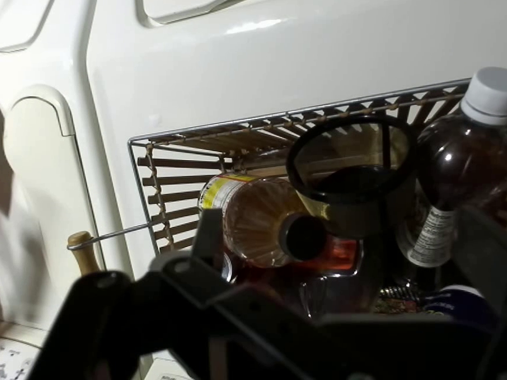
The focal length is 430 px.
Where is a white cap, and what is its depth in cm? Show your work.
Location: (497, 89)
Edge pixels: (483, 123), (505, 68)
Span in pixels = √((505 - 483)² + (123 - 68)²) = 59 px
Physical span ≈ 3.4 cm
Depth = focal length × physical span / span in pixels = 430 × 3.4 / 59 = 24.8 cm
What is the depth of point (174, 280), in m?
0.110
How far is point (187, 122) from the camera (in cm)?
49.0
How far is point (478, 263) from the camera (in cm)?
14.2
